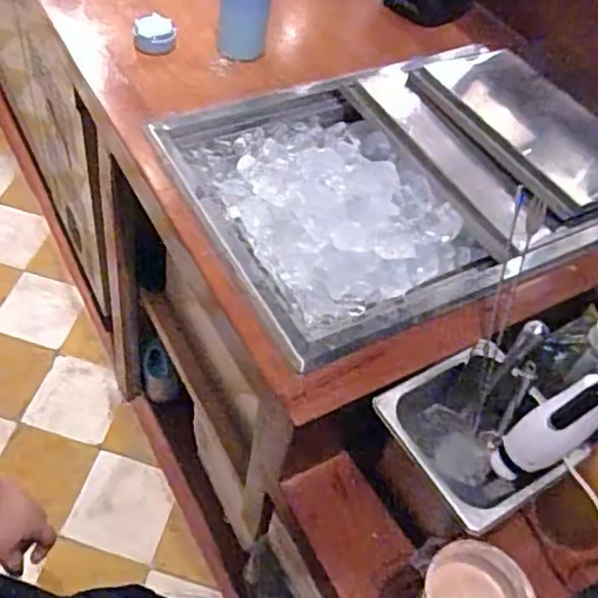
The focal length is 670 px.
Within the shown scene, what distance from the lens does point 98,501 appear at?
1.453m

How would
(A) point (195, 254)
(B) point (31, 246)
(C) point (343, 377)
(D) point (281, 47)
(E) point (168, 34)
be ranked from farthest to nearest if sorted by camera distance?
(B) point (31, 246) > (D) point (281, 47) > (E) point (168, 34) > (A) point (195, 254) > (C) point (343, 377)

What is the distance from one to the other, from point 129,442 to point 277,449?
79.8cm

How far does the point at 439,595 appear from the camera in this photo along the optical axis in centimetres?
64.6

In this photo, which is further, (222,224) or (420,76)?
(420,76)

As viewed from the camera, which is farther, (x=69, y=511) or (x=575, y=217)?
(x=69, y=511)

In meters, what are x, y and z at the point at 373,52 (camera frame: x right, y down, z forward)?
(0.146, -0.489, 1.306)

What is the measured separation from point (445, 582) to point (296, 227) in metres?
0.441

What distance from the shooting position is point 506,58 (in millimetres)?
1149

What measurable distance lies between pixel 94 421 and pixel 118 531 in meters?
0.264

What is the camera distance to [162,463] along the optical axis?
1510 mm

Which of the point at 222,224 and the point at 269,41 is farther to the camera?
the point at 269,41

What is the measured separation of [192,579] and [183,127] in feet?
3.011

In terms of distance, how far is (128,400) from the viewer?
62.30 inches

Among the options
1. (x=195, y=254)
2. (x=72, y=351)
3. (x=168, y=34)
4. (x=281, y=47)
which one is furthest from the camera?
(x=72, y=351)

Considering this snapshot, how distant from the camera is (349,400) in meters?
0.730

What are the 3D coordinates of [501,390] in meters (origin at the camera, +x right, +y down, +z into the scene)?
(0.228, 0.103, 0.787)

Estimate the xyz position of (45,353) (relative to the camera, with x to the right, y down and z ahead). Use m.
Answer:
(-0.639, 0.136, 1.648)

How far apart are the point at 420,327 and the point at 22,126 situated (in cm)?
186.4

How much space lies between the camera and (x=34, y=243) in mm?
1834

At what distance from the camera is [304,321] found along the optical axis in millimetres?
796

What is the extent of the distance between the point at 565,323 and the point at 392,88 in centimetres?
49.5

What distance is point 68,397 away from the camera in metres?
1.583
